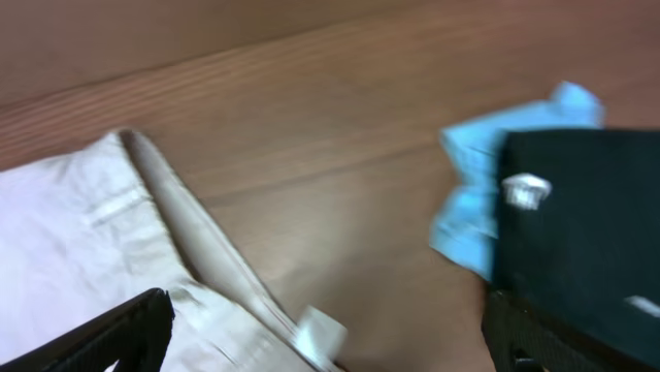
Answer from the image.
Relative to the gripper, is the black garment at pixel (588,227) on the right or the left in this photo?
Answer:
right
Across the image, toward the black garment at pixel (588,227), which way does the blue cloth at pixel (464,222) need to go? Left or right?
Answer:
right
